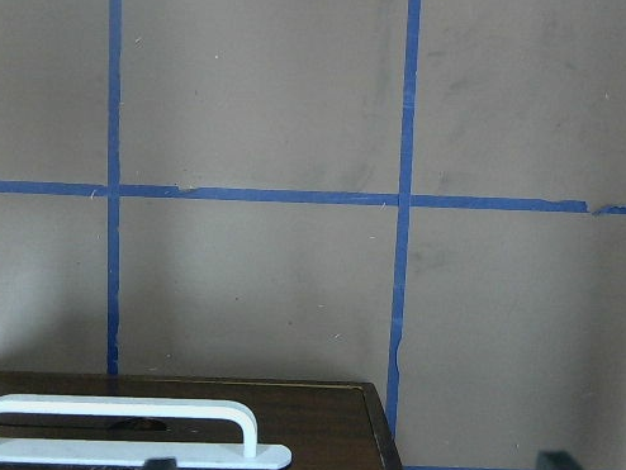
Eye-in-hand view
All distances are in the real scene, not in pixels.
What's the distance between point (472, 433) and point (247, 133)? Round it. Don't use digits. thirty-three centimetres
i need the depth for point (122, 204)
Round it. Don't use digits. fifty centimetres
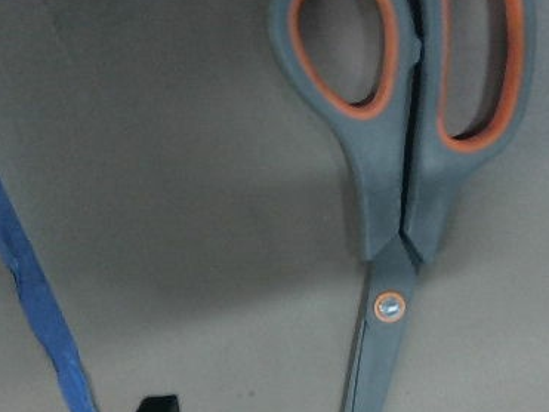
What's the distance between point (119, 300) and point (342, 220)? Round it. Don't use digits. seven centimetres
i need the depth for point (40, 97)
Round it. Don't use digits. twenty centimetres
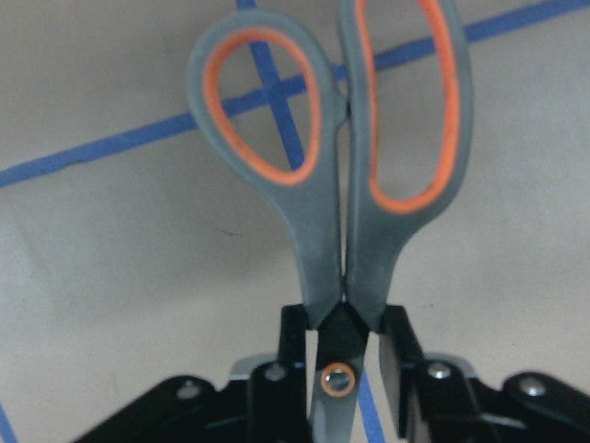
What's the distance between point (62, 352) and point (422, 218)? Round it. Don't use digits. twenty-four centimetres
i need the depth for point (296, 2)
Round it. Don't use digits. twenty-six centimetres
